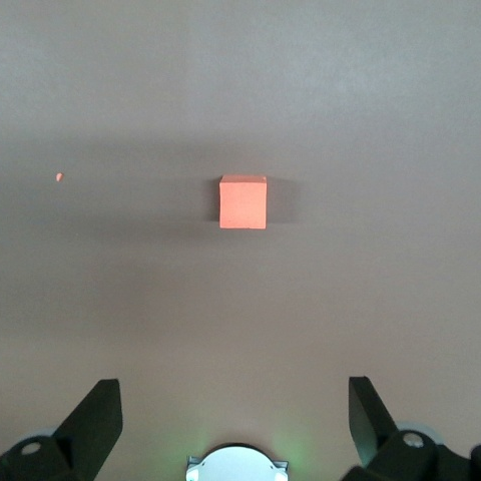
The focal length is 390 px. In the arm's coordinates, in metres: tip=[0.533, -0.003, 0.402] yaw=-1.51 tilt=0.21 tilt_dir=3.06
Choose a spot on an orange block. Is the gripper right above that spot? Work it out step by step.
Orange block: pixel (244, 192)
Where the gripper would land: (257, 202)
Gap right in the picture: about -0.016 m
Gap up in the picture: about 0.012 m
Picture right, in the arm's axes = (cos(yaw), sin(yaw)) = (cos(-1.51), sin(-1.51)) = (0.061, -0.998)
Picture up, in the arm's axes = (-sin(yaw), cos(yaw)) = (0.998, 0.061)
Move = gap right * picture right + gap up * picture up = -0.016 * (0.061, -0.998) + 0.012 * (0.998, 0.061) = (0.011, 0.017) m
Goal = tip + move = (0.533, -0.003) + (0.011, 0.017) = (0.544, 0.014) m
Length of the move = sqrt(0.011^2 + 0.017^2) = 0.02025 m
Lined up (within 0.02 m)? 0.02025 >= 0.02, so no
